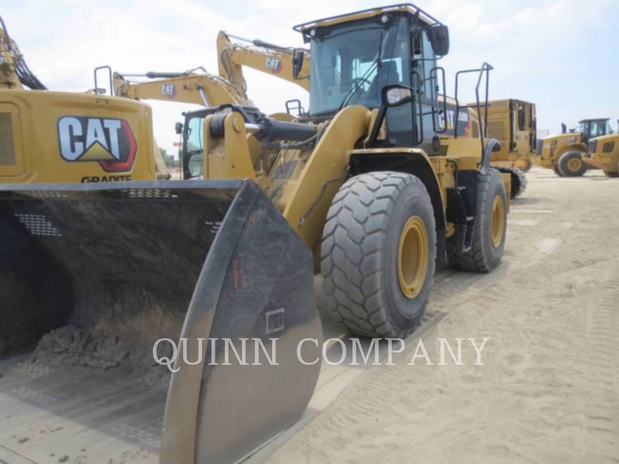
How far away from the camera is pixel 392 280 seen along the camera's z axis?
350 centimetres

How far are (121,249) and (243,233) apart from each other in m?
1.34

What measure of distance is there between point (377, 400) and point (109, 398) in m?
1.48

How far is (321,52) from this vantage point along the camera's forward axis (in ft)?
16.8

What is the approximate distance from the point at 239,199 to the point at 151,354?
152 cm

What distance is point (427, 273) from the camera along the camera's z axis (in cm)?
408

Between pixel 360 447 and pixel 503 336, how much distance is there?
1.85 m

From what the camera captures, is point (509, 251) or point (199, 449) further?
point (509, 251)

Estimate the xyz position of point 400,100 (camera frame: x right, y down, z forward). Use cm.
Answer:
(81, -118, 468)

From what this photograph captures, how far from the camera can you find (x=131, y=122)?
4996 millimetres

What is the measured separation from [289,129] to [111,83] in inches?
98.7

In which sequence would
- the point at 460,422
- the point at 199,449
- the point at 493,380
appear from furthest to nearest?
the point at 493,380, the point at 460,422, the point at 199,449

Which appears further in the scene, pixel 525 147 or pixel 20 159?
pixel 525 147

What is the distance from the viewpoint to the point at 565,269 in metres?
5.86

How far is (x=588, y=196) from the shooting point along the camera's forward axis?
44.9 feet

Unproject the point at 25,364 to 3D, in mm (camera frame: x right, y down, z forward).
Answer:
(-1799, 837, 3320)

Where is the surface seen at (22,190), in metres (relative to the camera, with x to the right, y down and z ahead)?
(-1.66, -0.24, 3.03)

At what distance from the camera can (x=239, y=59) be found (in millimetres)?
11156

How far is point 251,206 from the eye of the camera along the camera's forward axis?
2.13 m

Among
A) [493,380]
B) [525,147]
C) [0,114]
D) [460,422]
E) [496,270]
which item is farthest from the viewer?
[525,147]

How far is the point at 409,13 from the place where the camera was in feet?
15.7

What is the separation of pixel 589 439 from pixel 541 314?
1.94 metres

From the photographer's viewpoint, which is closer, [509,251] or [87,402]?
[87,402]
